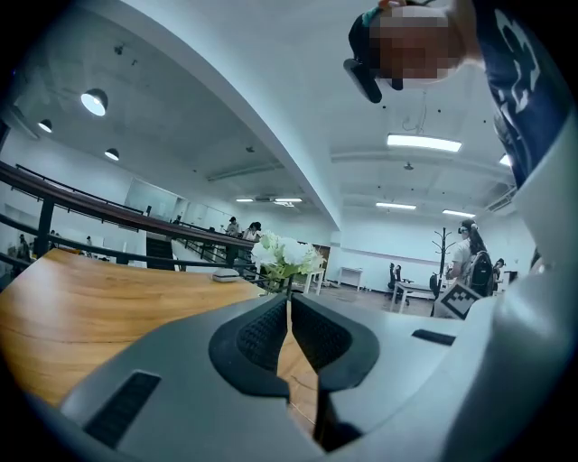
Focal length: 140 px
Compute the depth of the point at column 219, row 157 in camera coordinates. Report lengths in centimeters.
359 cm
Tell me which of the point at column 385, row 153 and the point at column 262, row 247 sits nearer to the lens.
the point at column 262, row 247
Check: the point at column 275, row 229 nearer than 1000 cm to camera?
yes
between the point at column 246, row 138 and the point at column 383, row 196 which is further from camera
the point at column 383, row 196
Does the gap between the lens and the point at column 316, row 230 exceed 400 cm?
yes
